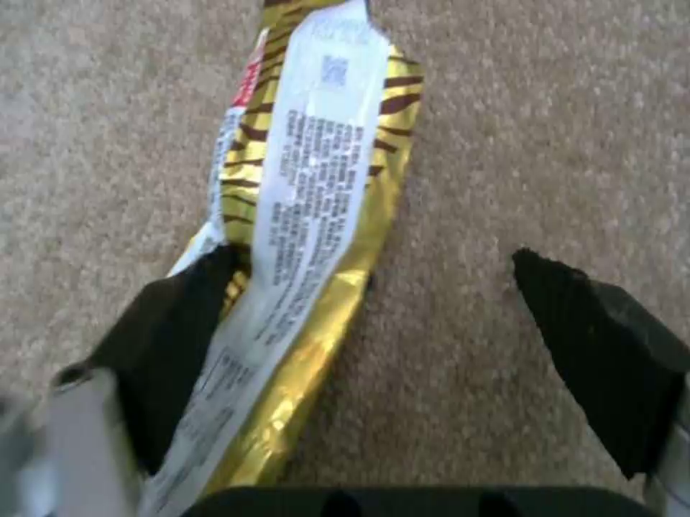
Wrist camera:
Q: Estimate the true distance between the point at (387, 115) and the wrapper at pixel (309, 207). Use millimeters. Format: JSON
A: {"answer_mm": 35}
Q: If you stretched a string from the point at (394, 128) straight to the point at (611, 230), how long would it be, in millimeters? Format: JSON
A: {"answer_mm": 86}
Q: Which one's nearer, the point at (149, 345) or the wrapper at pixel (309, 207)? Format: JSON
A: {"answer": "point at (149, 345)"}
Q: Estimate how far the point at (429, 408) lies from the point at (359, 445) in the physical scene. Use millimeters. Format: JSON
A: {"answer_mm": 27}
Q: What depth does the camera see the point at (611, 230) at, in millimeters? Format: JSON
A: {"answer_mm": 128}
